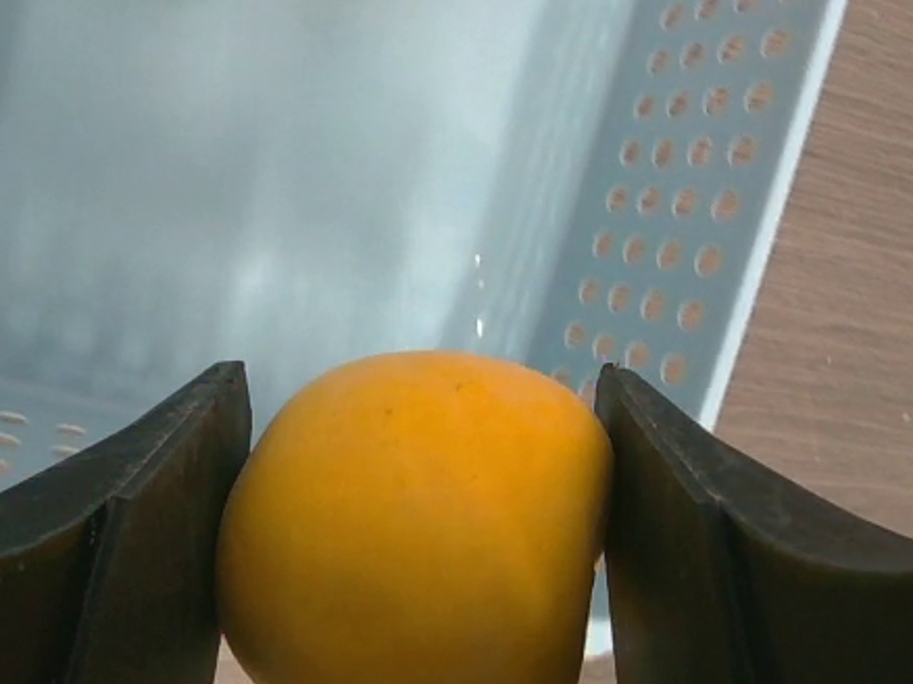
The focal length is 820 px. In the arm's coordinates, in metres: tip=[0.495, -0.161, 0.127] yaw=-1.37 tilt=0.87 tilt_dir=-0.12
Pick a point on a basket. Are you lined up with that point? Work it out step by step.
Basket: at (84, 157)
Spot straight below the gripper: (413, 384)
Offset right in the picture ~ -0.058 m
Offset up in the picture ~ 0.046 m
Picture right, in the arm's axes = (cos(yaw), sin(yaw)) = (cos(-1.37), sin(-1.37)) = (0.199, -0.980)
Picture up, in the arm's axes = (-sin(yaw), cos(yaw)) = (0.980, 0.199)
Move = offset right * picture right + offset up * picture up = -0.058 * (0.199, -0.980) + 0.046 * (0.980, 0.199) = (0.034, 0.066) m
Target = tip + move = (0.495, -0.161) + (0.034, 0.066) = (0.529, -0.095) m
Length of the move = sqrt(0.034**2 + 0.066**2) = 0.074 m
Lined up (within 0.02 m)? 0.074 >= 0.02, so no
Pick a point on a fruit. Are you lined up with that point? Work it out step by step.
Fruit: at (413, 522)
Spot straight below the gripper: (413, 384)
Offset right in the picture ~ -0.017 m
Offset up in the picture ~ -0.009 m
Picture right, in the arm's axes = (cos(yaw), sin(yaw)) = (cos(-1.37), sin(-1.37)) = (0.199, -0.980)
Picture up, in the arm's axes = (-sin(yaw), cos(yaw)) = (0.980, 0.199)
Move = offset right * picture right + offset up * picture up = -0.017 * (0.199, -0.980) + (-0.009) * (0.980, 0.199) = (-0.012, 0.015) m
Target = tip + move = (0.495, -0.161) + (-0.012, 0.015) = (0.483, -0.146) m
Length of the move = sqrt((-0.012)**2 + 0.015**2) = 0.019 m
Lined up (within 0.02 m)? 0.019 < 0.02, so yes
